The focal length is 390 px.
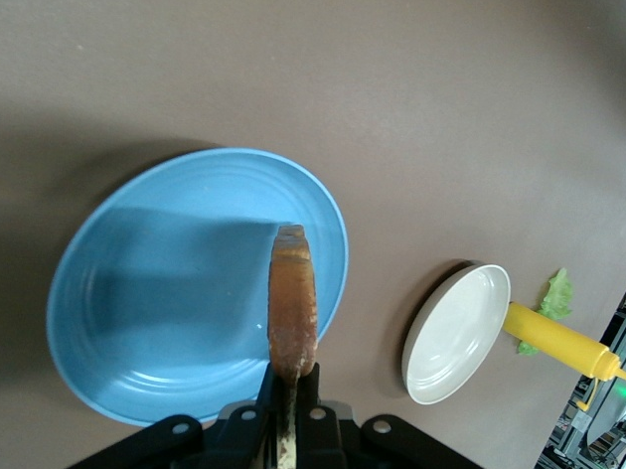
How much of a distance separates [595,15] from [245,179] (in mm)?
475

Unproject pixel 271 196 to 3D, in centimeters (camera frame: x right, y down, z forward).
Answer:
(-2.9, -2.7, 26.9)

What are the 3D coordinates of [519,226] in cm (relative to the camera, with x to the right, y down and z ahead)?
(28.5, -1.2, 52.6)

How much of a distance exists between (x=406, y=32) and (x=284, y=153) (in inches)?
5.44

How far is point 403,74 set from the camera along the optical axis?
0.310 metres

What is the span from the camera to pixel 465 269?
452 mm

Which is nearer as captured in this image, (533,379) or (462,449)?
(462,449)

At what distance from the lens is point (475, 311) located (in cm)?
52.7

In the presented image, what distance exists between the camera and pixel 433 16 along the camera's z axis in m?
0.307

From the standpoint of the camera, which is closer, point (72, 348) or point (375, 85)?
point (72, 348)

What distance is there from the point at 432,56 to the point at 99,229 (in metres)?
0.284

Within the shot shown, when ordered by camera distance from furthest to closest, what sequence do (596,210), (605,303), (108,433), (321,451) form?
(605,303), (596,210), (108,433), (321,451)

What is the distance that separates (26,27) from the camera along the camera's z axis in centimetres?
17.4

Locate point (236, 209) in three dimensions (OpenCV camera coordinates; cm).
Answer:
(-5.1, -1.7, 26.0)

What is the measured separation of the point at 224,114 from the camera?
0.239 metres

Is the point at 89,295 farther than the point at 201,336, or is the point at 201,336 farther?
the point at 201,336

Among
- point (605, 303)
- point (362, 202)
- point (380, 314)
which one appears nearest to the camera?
point (362, 202)

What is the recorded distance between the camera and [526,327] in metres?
0.589

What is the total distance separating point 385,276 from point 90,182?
274 mm

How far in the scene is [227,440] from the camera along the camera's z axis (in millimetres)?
102

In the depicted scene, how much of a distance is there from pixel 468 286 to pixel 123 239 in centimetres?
41.2

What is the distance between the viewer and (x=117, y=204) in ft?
0.675

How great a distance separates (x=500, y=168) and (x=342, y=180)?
238 millimetres
